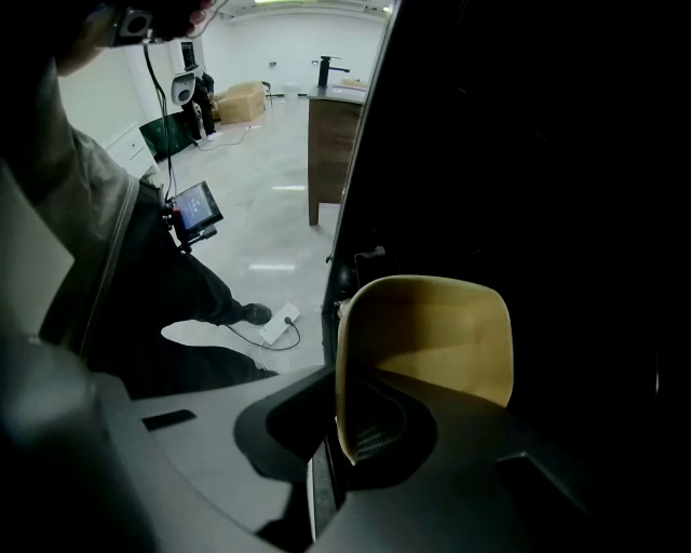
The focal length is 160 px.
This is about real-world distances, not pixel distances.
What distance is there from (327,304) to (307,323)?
0.293 m

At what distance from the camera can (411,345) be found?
0.440 feet

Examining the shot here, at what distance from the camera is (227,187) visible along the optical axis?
1.171 metres

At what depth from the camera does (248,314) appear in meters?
0.782

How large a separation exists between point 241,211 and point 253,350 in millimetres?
1015

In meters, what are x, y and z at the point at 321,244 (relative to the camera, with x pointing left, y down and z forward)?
(0.144, -0.248, 1.059)

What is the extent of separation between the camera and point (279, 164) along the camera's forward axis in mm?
1349

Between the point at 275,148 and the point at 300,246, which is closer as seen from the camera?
the point at 300,246

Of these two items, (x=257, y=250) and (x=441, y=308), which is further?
(x=257, y=250)

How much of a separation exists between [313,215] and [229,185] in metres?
0.974

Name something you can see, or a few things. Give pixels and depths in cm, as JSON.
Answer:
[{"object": "yellow container", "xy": [432, 336], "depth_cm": 13.6}]

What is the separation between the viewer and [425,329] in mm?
136

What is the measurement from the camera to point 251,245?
3.249 ft

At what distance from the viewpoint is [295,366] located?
2.554 feet

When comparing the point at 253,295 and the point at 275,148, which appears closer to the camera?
the point at 253,295

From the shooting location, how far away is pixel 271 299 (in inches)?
34.88

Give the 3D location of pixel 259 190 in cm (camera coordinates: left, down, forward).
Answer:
(70.2, -77.3, 118.6)

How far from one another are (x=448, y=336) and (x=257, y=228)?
122.6 cm
